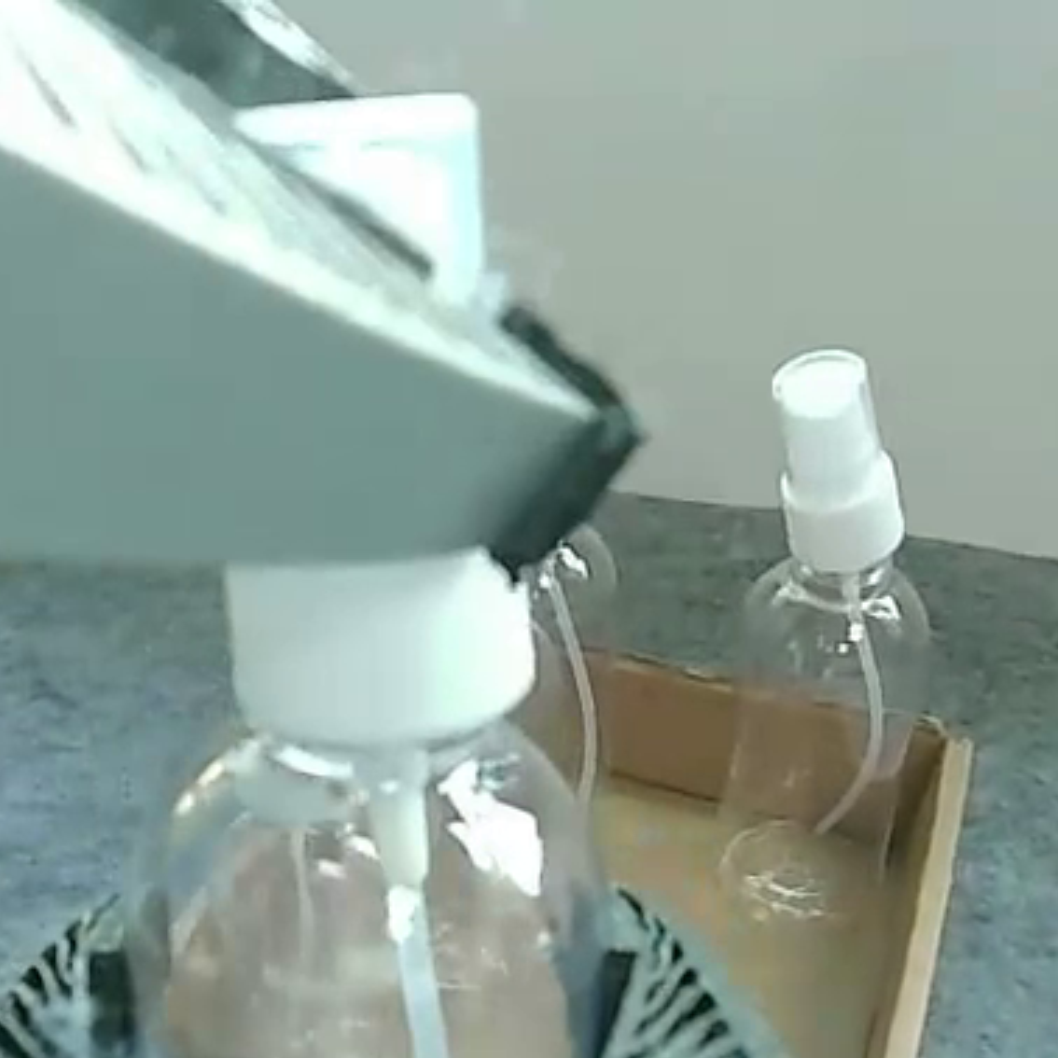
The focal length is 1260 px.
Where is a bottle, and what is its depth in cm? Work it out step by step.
Pixel: (365, 922)
Edge pixels: (130, 947), (603, 947)
Apparent size = 603 − 130 = 473 px
True size ≈ 4.0 cm
Depth = focal length × true size / apparent size = 1260 × 4.0 / 473 = 10.7 cm
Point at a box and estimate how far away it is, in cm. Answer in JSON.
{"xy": [846, 1000], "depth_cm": 29.7}
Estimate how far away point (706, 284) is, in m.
0.444
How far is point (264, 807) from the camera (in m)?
0.099
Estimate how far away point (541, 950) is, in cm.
10.3
